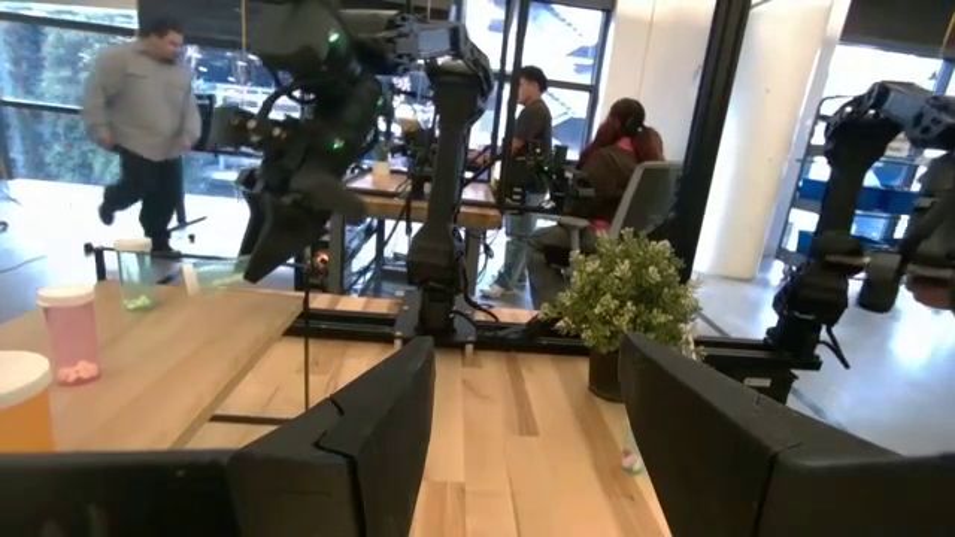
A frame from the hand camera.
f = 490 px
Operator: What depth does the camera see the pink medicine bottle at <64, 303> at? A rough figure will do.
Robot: Roughly 29 cm
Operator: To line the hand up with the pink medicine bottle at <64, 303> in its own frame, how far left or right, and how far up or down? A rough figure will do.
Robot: 26 cm left / 6 cm down
